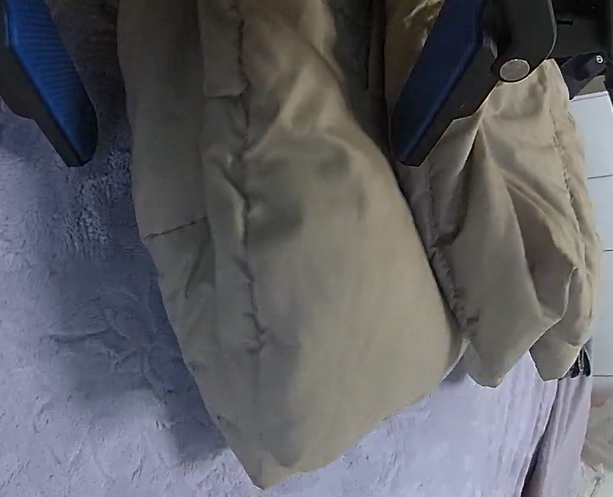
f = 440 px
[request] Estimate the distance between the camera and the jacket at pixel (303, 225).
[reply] 0.089 m.
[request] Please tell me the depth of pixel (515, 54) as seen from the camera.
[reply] 0.072 m.
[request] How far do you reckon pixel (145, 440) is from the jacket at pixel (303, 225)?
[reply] 0.097 m.
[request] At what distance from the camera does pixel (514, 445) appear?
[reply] 0.516 m.
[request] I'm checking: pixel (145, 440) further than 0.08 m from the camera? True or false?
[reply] True.
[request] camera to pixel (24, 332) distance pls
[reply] 0.103 m.
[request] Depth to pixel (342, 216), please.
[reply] 0.093 m.
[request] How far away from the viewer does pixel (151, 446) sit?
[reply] 0.132 m.
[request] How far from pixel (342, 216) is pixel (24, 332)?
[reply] 0.094 m.
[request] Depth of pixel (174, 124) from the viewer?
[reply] 0.102 m.
